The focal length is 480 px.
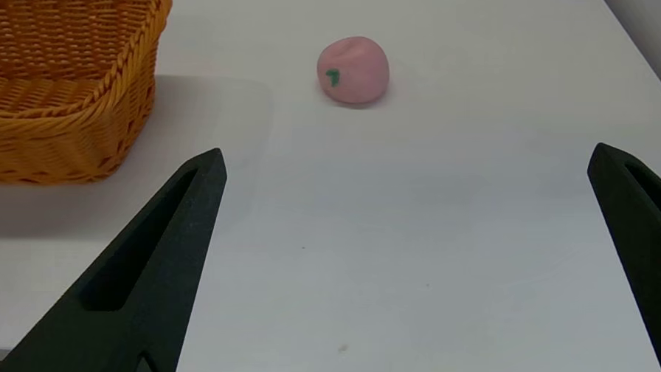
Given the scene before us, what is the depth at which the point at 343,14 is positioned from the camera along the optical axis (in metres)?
0.554

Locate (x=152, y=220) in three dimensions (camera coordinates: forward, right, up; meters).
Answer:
(0.098, -0.036, -0.007)

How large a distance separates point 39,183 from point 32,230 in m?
0.047

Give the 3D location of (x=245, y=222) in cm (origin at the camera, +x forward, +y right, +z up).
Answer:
(32.8, -5.7, -2.5)

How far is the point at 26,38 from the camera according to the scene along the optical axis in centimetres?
43.2

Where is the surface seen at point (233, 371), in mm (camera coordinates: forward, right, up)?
(254, -50, -97)

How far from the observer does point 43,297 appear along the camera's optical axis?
0.293 metres

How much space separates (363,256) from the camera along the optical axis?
11.95 inches

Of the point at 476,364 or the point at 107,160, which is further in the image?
the point at 107,160

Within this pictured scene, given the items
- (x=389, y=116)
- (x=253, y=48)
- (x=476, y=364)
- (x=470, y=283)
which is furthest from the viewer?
(x=253, y=48)

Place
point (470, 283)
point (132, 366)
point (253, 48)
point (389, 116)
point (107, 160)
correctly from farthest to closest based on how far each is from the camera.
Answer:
point (253, 48), point (389, 116), point (107, 160), point (470, 283), point (132, 366)

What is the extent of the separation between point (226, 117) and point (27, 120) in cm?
14.9

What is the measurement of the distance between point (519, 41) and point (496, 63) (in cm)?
5.8

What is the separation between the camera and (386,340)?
26.2cm

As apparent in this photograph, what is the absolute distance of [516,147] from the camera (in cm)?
37.6

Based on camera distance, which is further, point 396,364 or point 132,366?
point 396,364

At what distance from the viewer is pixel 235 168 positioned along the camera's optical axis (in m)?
0.368

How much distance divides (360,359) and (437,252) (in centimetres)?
8.8

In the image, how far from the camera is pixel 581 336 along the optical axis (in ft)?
0.843

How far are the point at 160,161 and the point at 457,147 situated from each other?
0.234 metres

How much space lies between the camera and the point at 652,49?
50.0 cm

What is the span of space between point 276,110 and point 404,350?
0.243 metres

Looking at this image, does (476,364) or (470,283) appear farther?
(470,283)
